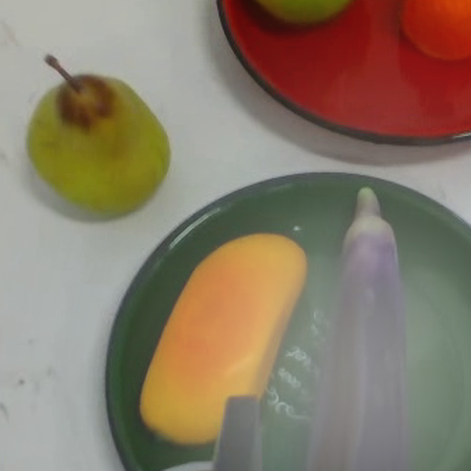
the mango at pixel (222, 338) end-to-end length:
118 mm
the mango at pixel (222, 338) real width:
57 mm
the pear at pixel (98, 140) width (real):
77 mm
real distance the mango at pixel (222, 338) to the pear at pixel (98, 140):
124 mm
